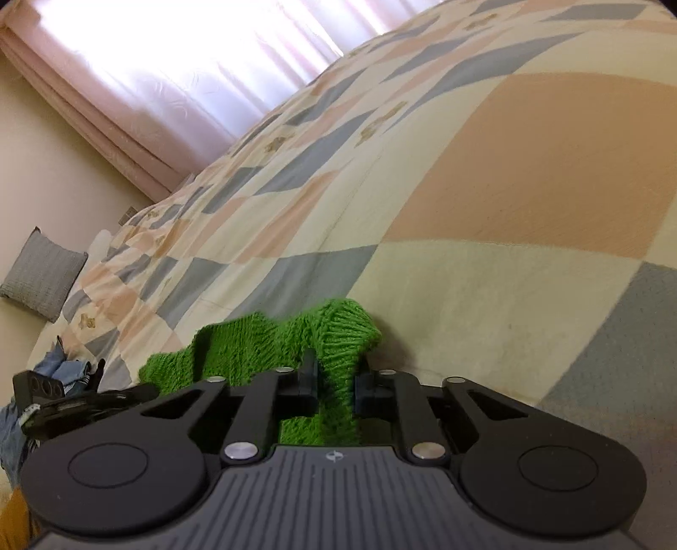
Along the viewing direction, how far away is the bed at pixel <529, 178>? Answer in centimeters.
11.8 cm
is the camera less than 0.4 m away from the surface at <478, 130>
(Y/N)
Y
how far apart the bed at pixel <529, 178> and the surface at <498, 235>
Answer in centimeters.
3.4 cm
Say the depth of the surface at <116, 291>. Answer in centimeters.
75.4 cm
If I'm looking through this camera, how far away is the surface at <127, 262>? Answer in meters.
0.845 m
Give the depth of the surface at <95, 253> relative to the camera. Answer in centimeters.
129.6 cm
